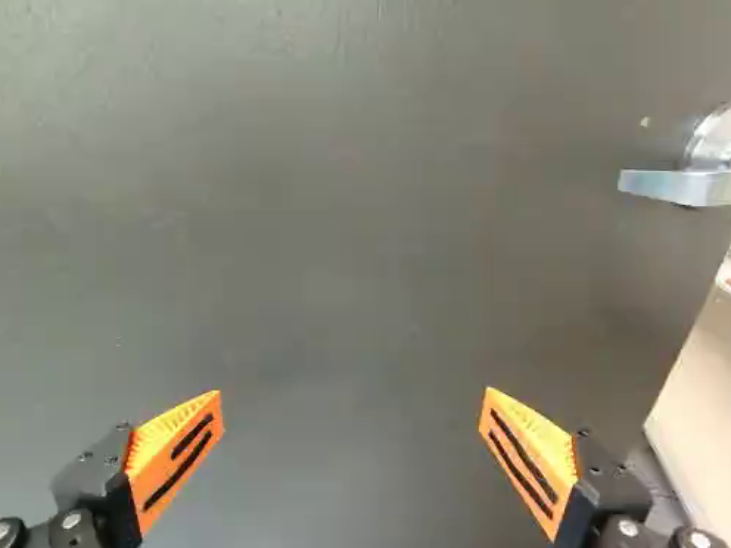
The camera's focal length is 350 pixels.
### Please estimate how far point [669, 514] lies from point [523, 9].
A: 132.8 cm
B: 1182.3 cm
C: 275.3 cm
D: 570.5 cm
A: 132.8 cm

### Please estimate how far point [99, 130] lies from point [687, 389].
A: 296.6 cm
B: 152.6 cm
B: 152.6 cm

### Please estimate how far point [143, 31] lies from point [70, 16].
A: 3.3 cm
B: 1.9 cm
A: 3.3 cm

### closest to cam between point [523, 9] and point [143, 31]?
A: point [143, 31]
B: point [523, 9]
A: point [143, 31]

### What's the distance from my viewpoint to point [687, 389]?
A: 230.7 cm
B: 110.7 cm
B: 110.7 cm

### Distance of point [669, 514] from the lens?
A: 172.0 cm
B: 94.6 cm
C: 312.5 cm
B: 94.6 cm

